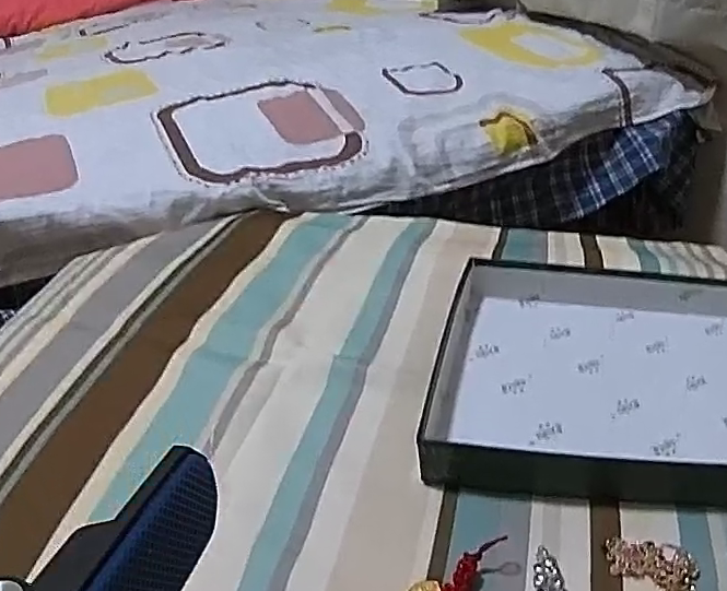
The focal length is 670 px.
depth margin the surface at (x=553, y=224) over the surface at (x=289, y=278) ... 437 millimetres
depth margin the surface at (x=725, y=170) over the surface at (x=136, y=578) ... 1026 millimetres
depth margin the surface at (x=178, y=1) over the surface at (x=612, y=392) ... 1556 millimetres
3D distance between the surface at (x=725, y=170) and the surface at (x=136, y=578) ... 1276 millimetres
